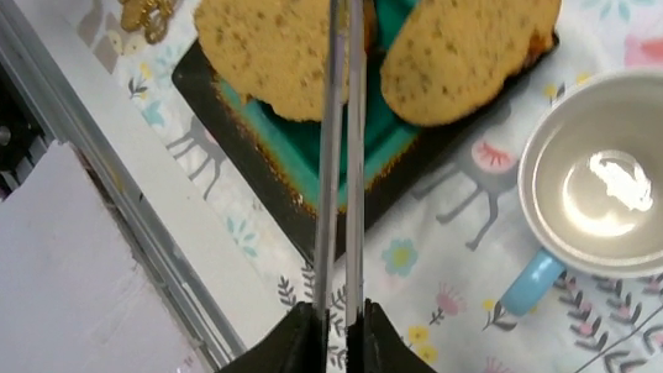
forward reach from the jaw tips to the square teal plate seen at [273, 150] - 206 millimeters.
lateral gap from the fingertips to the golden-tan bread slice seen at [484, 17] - 73 millimeters to the right.
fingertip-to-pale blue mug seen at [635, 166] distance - 215 millimeters.
